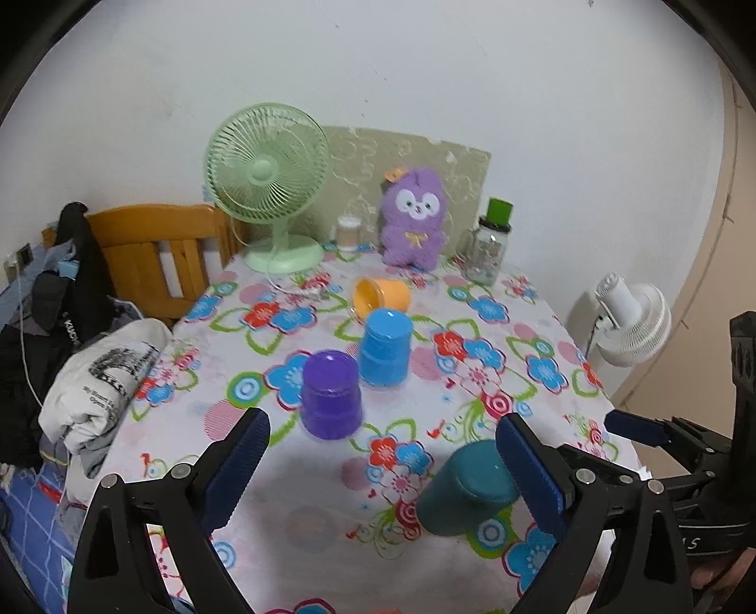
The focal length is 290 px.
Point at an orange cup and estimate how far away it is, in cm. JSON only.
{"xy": [382, 295], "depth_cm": 41.2}
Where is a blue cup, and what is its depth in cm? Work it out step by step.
Pixel: (384, 350)
Opposite edges: (379, 387), (390, 309)
Size in the image = √((390 - 379)² + (387 - 309)²) = 79 px
Actual size ≈ 9.4 cm
Depth = focal length · actual size / size in the image = 290 · 9.4 / 79 = 34.5 cm
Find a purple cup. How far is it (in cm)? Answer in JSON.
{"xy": [331, 397], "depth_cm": 25.1}
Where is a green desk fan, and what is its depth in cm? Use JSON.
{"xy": [270, 189], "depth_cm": 40.6}
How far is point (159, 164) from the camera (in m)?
0.498
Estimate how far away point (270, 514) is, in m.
0.215
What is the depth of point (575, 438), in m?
0.309
